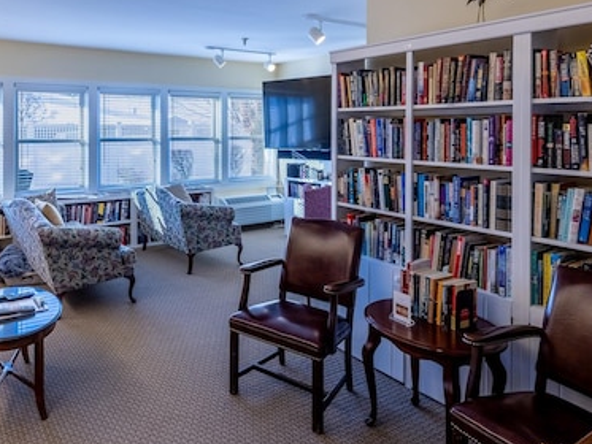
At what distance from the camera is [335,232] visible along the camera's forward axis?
301 cm

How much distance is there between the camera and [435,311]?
8.23ft

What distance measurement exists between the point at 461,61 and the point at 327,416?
194 centimetres

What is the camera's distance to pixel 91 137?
628cm

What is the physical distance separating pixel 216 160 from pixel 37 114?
8.18 feet

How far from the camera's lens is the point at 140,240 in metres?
6.49

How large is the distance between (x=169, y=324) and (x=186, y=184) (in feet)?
11.4

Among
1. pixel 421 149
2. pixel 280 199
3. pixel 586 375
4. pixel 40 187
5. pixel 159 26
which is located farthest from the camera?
pixel 280 199

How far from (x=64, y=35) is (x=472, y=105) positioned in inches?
178

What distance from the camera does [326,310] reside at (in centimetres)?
321

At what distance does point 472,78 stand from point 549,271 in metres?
1.00

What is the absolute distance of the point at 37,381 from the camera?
2.66 meters

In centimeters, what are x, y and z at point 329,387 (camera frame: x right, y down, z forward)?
(18, 93, 310)

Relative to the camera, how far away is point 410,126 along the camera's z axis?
115 inches

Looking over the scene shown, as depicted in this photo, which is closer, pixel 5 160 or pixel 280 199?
pixel 5 160

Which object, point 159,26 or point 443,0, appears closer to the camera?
point 443,0

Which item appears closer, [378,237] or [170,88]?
[378,237]

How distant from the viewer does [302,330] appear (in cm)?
264

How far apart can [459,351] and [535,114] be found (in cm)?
112

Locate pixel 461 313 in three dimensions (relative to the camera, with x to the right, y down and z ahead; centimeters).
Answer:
(74, 40, 244)

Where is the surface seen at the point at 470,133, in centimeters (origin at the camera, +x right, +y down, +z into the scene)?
(89, -45, 269)

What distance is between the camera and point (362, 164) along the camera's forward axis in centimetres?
354

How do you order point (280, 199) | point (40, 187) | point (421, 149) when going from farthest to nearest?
point (280, 199) > point (40, 187) > point (421, 149)
